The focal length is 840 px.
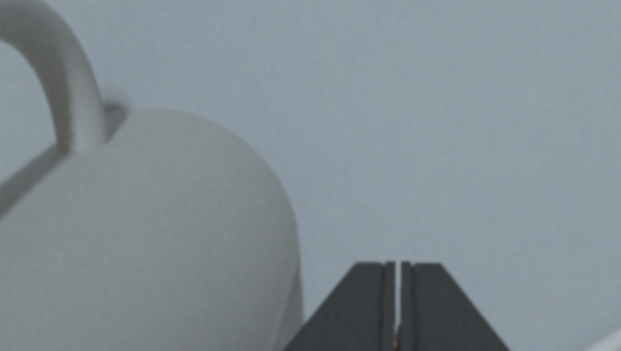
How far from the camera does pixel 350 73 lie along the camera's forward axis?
0.190 m

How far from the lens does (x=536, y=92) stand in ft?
0.609

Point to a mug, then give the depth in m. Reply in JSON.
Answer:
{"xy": [24, 257], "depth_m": 0.125}

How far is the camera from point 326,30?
0.613 feet

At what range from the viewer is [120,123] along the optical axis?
186 millimetres

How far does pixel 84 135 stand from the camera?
169mm

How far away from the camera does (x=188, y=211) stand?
0.156 metres

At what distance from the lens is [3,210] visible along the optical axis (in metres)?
0.142
